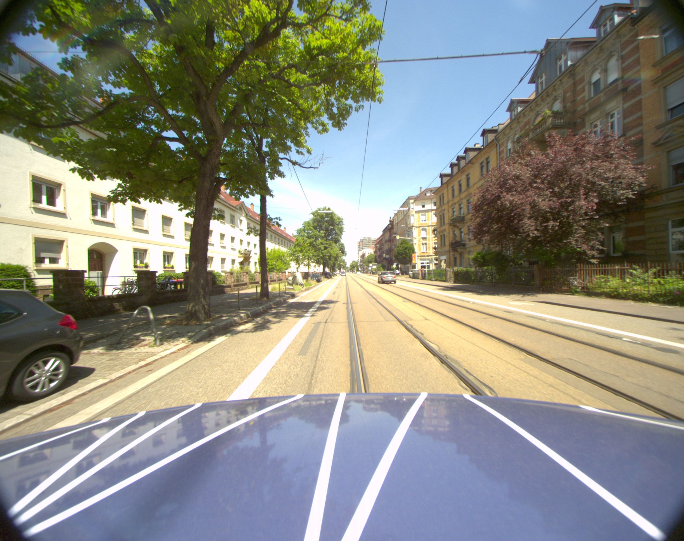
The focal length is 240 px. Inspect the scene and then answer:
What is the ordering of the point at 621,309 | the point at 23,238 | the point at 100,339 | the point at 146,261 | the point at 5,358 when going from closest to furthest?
the point at 5,358 → the point at 100,339 → the point at 621,309 → the point at 23,238 → the point at 146,261

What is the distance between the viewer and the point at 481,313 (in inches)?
344

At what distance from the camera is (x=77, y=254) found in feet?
43.7

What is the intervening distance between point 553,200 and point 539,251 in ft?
8.90

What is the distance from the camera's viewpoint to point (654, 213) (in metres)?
13.3

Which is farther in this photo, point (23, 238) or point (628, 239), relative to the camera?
point (628, 239)

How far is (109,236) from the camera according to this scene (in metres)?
15.1

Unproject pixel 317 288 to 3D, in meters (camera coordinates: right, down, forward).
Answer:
(-2.69, 1.59, 25.32)

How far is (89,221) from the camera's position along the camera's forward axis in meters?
14.0

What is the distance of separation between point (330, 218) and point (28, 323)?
153ft

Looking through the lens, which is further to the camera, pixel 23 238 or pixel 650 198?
pixel 650 198

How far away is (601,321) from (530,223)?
22.8 feet

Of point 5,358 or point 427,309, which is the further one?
point 427,309

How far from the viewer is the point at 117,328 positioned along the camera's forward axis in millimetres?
7257

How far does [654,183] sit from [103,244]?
32.1 m

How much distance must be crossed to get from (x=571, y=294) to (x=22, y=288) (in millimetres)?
20733

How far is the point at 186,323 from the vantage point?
23.4 feet

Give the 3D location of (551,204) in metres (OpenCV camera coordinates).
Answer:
(9.97, -3.29, 11.50)

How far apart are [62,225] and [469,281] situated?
91.5 ft

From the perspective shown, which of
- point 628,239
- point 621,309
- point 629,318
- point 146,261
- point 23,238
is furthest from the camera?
point 146,261

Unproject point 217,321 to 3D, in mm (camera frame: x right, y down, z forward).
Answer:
(-4228, 1617, 8089)

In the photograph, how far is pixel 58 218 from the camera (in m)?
12.5

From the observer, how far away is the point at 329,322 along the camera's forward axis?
26.5 feet
